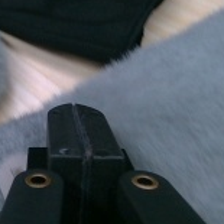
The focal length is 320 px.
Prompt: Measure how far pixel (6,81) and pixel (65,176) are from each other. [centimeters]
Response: 9.9 cm

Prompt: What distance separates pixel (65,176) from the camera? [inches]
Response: 3.0 in

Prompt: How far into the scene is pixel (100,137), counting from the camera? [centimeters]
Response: 8.5 cm

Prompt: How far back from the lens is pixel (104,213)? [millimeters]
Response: 80 mm

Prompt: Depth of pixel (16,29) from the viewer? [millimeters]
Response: 171 mm

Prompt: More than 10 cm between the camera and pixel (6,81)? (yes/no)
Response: Yes

